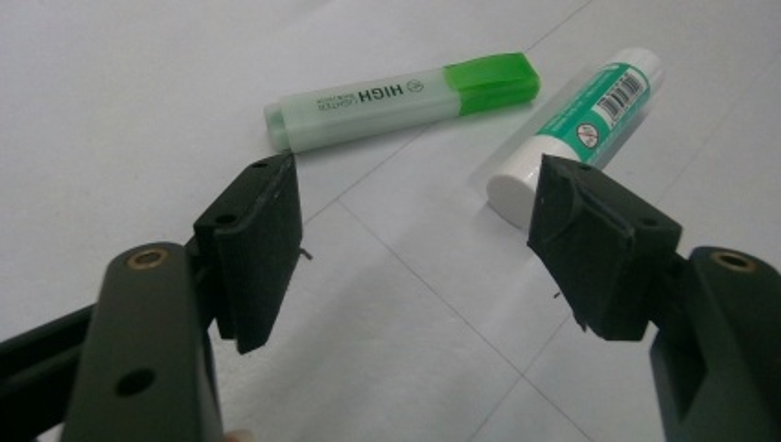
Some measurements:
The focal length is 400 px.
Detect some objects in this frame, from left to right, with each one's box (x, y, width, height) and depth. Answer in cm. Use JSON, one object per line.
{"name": "white green glue stick", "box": [265, 53, 275, 100], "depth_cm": 16.1}
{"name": "white green glue stick", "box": [486, 48, 177, 180], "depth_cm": 14.8}

